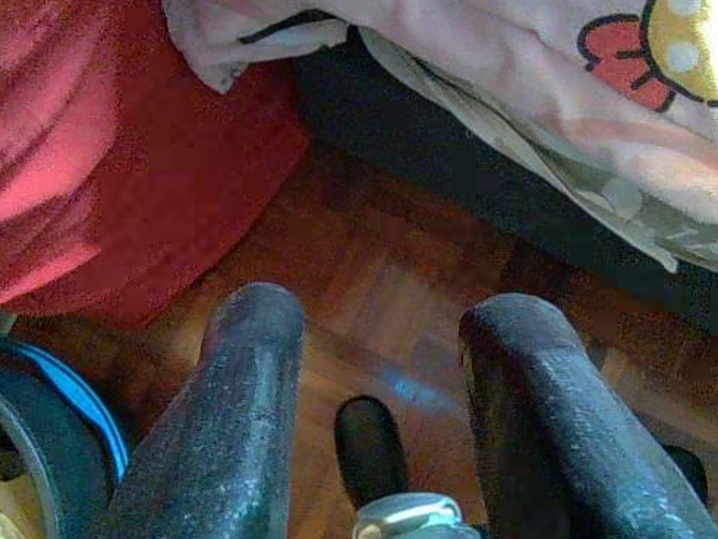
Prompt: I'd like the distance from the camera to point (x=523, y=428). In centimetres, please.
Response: 7.2

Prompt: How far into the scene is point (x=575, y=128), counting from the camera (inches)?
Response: 13.9

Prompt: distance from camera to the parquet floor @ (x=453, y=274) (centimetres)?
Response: 71.1

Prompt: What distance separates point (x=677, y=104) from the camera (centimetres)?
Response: 31.8

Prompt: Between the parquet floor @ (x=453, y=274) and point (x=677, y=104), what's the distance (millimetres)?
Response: 407

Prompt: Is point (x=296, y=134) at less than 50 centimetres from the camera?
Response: no

